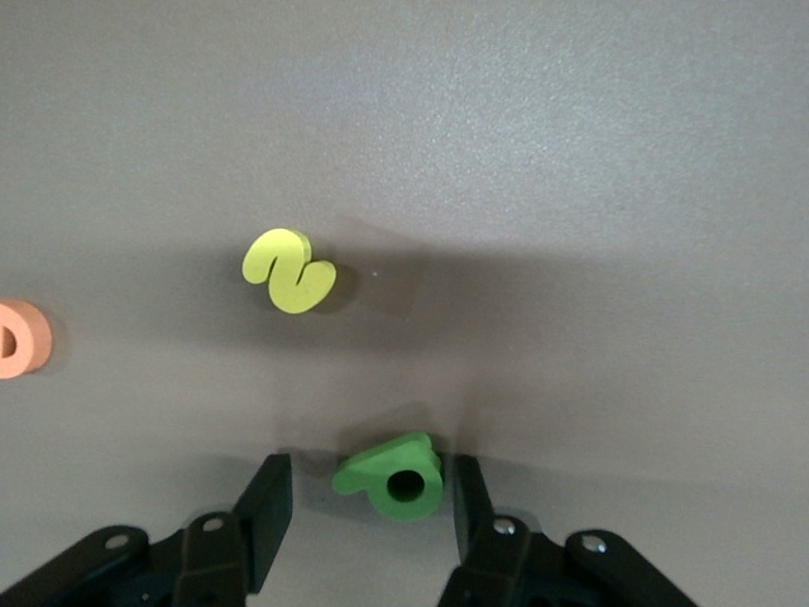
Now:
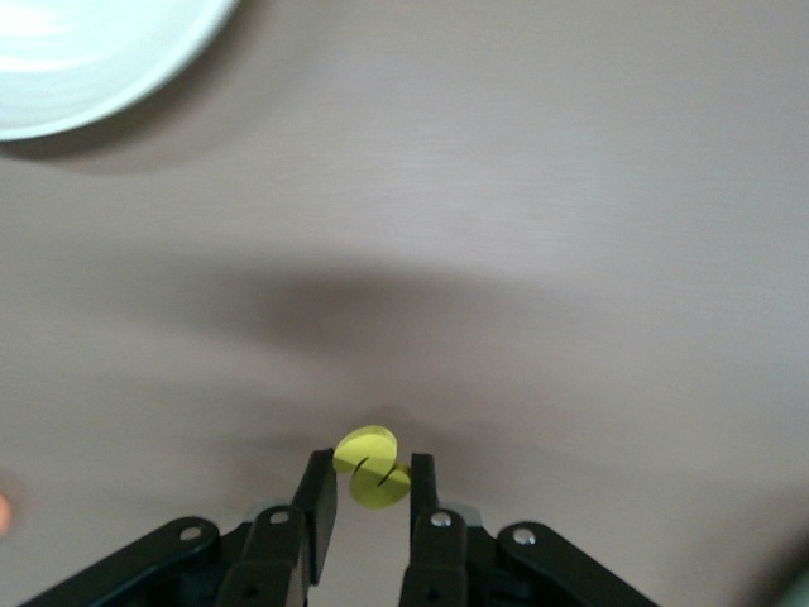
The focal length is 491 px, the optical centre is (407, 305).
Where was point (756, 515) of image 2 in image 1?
out of view
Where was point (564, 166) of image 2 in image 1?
out of view
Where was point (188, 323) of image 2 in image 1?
[237, 18]
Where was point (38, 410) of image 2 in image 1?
[62, 184]
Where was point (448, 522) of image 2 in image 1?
on the gripper
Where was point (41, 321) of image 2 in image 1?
[43, 53]
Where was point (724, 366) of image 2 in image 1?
out of view
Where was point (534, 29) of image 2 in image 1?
out of view
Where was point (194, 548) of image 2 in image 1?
on the gripper
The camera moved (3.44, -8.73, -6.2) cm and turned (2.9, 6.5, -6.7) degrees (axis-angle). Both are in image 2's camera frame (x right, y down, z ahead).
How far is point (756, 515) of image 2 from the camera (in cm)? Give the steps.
In image 1: out of view, so can't triangulate
Depth by eye ~ 20.6 cm
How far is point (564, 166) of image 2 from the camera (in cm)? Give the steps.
In image 1: out of view, so can't triangulate
Depth by eye ~ 18.9 cm
